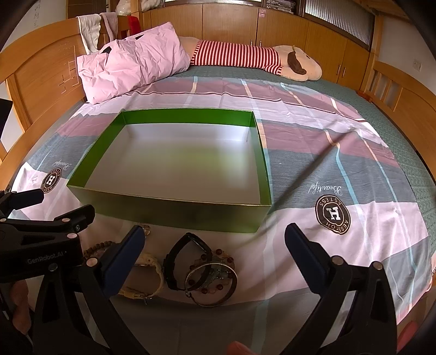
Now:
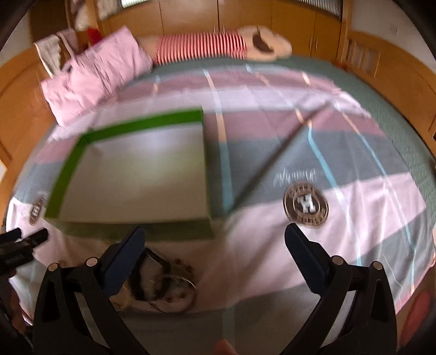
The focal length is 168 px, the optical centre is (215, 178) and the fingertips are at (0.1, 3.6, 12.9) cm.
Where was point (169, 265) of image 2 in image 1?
[211, 254]
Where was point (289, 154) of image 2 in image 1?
[321, 169]
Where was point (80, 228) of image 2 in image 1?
[110, 201]
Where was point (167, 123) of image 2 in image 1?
[211, 119]
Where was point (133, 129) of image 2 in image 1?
[175, 119]
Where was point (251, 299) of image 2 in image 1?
[285, 294]
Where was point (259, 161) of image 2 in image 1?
[295, 170]
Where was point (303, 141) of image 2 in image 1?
[332, 159]
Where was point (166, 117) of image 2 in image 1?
[211, 114]
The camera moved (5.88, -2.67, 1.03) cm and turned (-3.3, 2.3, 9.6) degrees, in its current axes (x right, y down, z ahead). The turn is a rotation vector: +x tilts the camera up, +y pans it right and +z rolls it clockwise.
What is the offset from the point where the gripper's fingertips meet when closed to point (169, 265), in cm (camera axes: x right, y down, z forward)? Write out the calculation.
Same point in image 1: (211, 254)
Lens distortion: too large to triangulate
Depth ≈ 18.1 cm
Right of the camera ≈ -5.6 cm
Down from the camera ≈ 10.6 cm
From the fingertips = (right, down, depth) - fingertips = (-5.6, 10.6, 18.1) - (0.1, 3.6, 12.9) = (-5.7, 7.0, 5.2) cm
Between the fingers? no
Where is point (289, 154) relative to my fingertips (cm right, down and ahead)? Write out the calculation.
Same point in image 1: (321, 169)
Lens distortion: too large to triangulate
Depth ≈ 27.4 cm
Right of the camera ≈ 13.1 cm
Down from the camera ≈ -4.1 cm
From the fingertips = (right, down, depth) - fingertips = (13.1, -4.1, 27.4) - (0.1, 3.6, 12.9) = (13.0, -7.7, 14.5) cm
Between the fingers? no
